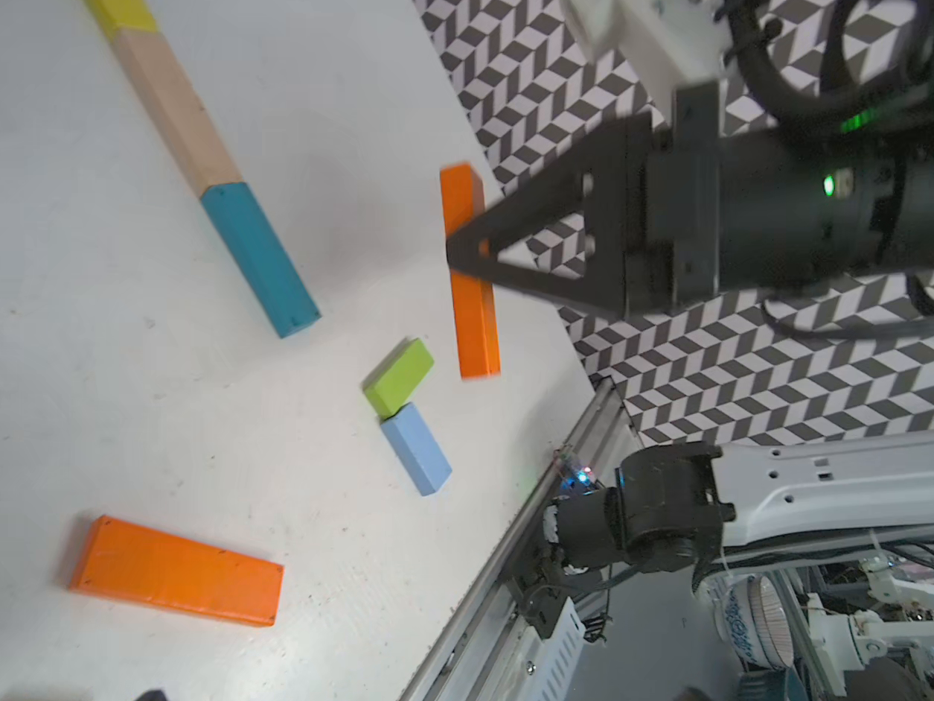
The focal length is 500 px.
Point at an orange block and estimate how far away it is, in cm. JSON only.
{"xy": [146, 566], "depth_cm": 21.9}
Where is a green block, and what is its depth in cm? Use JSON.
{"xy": [389, 389], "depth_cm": 36.7}
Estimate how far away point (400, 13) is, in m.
0.584
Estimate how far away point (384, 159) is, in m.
0.473
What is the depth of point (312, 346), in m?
0.339
